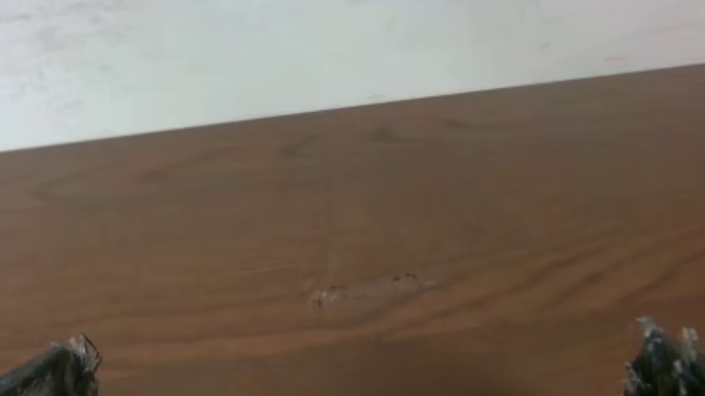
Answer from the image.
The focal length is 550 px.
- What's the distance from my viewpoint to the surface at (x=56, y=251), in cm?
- Maybe 43.0cm.
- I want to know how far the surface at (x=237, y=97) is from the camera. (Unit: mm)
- About 602mm.
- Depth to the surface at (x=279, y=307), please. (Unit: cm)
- Around 35.8cm.
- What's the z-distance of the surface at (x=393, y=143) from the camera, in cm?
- Approximately 54.5cm.
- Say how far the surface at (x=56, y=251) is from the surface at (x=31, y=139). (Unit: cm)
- The distance is about 23.6cm.
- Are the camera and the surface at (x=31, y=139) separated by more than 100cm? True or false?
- False
